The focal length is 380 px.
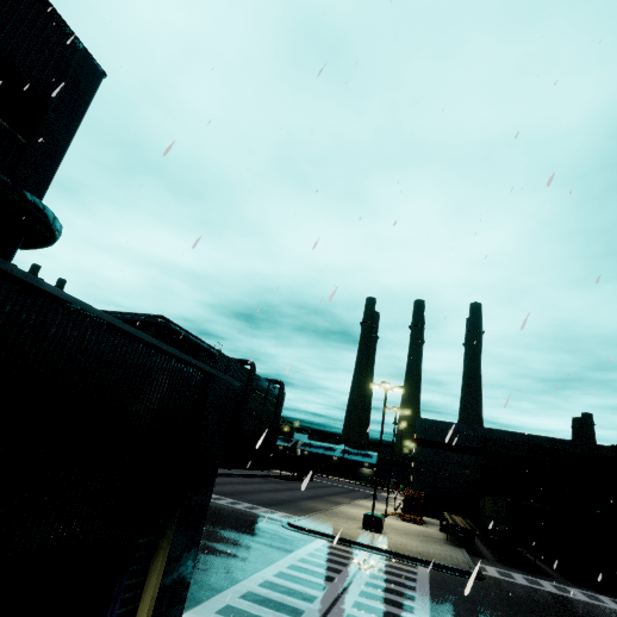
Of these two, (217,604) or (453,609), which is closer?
(217,604)

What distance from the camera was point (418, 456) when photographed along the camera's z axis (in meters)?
45.5

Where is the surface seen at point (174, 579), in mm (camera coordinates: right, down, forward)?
(-2057, 4176, 5655)

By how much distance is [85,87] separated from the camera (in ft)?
41.7

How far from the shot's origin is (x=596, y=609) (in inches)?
708

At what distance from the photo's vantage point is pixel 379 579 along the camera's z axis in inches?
612

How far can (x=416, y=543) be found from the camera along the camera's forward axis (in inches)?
952

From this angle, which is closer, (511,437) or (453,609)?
(453,609)

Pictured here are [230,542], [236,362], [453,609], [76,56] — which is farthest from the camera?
[236,362]

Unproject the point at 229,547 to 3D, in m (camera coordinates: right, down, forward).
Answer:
(-3.38, 10.20, 15.73)

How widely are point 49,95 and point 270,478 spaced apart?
56.0 m

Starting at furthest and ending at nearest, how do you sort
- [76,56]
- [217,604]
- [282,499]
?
[282,499]
[76,56]
[217,604]

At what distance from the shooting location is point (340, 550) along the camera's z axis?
62.9 feet

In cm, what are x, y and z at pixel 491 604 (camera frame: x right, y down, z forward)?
(737, 1211, 1526)

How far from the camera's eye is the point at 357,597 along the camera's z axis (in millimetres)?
12883

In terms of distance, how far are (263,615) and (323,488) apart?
50957 millimetres

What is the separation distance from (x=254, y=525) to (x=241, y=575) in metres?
8.96

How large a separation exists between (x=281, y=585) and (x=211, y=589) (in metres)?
2.67

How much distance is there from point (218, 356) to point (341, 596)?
41.0 m

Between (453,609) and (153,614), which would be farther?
(453,609)

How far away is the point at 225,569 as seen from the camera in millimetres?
12891

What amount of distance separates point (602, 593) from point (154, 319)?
40171 millimetres

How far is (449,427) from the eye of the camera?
45865mm
